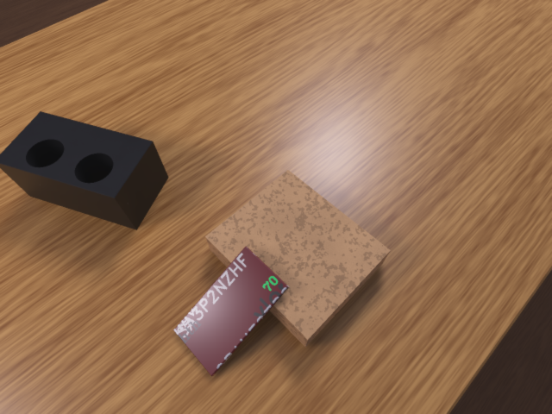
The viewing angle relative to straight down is 32 degrees.
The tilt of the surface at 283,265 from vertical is 90 degrees.
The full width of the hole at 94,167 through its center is 3 centimeters.
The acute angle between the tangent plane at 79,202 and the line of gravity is 0 degrees.
